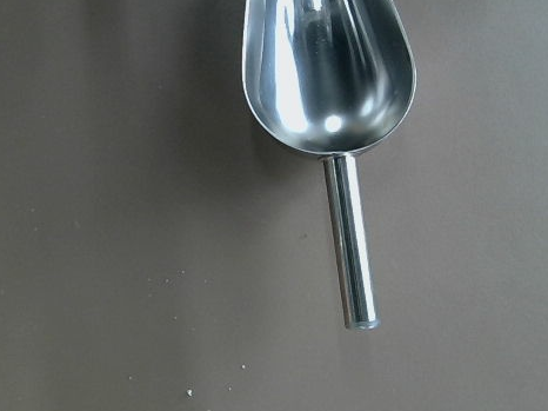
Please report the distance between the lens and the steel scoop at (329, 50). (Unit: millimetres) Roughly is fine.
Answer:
322
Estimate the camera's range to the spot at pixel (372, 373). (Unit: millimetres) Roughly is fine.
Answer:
342
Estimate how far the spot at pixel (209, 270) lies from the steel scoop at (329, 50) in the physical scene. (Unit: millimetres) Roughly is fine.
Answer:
153
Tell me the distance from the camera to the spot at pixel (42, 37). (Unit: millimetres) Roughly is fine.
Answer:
340
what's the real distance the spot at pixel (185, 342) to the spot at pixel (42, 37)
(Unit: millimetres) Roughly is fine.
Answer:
211
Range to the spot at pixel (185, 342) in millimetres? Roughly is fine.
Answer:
340
